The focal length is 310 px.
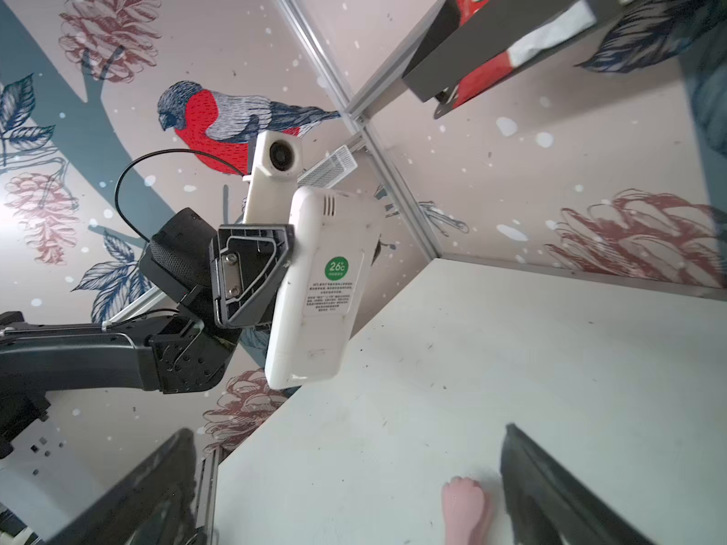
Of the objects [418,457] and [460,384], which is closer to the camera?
[418,457]

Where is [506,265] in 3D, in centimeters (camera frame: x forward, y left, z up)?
(66.1, -30.0, 1.3)

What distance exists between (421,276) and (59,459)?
70.8 centimetres

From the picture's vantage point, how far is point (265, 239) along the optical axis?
0.18 meters

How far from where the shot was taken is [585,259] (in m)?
0.52

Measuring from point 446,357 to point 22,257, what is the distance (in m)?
0.82

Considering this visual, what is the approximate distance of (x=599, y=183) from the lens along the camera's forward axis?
1.419 ft

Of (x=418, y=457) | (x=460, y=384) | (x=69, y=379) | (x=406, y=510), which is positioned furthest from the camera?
(x=460, y=384)

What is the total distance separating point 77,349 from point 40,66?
60.7cm

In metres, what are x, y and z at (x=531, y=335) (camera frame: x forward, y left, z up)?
(0.465, -0.246, -0.087)

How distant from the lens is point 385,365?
607 millimetres

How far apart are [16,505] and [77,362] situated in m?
0.18

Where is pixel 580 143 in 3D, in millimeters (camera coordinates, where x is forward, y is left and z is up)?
(419, -287, 161)

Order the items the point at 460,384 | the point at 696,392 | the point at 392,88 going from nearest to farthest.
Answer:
the point at 696,392 → the point at 460,384 → the point at 392,88

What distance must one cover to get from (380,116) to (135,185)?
55.5cm

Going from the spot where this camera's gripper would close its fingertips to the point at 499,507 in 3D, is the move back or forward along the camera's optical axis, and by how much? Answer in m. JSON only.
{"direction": "forward", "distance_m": 0.215}

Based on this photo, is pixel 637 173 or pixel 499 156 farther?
pixel 499 156

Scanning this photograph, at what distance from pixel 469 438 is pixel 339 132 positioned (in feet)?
2.20

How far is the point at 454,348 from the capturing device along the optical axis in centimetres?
53.6

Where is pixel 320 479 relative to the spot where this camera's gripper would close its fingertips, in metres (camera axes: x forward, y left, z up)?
(0.388, 0.063, -0.256)

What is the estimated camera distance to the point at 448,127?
0.58 m

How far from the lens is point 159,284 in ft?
0.92

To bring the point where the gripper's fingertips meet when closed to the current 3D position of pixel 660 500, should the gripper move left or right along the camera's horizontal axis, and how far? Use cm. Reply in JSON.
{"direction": "right", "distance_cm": 24.9}

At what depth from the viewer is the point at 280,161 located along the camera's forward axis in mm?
241

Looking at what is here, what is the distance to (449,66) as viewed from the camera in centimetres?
29.3

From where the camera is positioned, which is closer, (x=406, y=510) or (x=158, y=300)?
(x=406, y=510)

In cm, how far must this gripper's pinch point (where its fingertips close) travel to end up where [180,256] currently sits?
23.9
